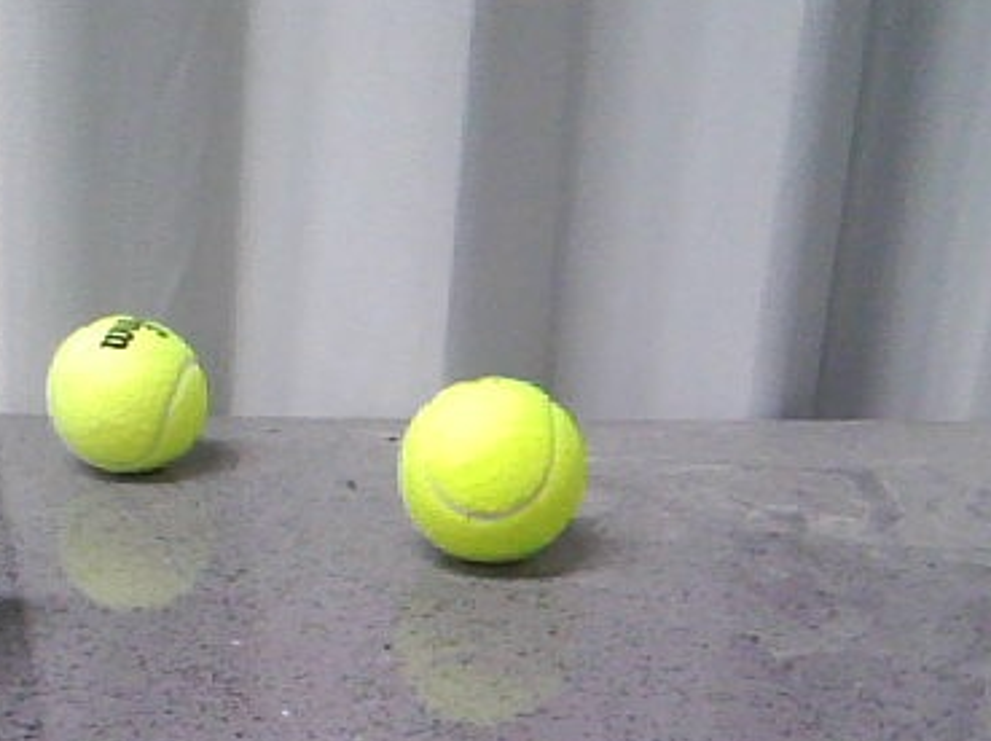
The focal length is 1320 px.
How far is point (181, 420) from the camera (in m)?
0.556
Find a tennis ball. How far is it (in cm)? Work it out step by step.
Position in the image: (127, 385)
Opposite edges: (46, 393), (208, 393)
Span in pixels = 208 - 46 = 162 px
True span ≈ 6.7 cm
Depth = focal length × true span / span in pixels = 1320 × 6.7 / 162 = 54.6 cm
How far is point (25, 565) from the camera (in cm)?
46.9
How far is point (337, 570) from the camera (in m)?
0.470
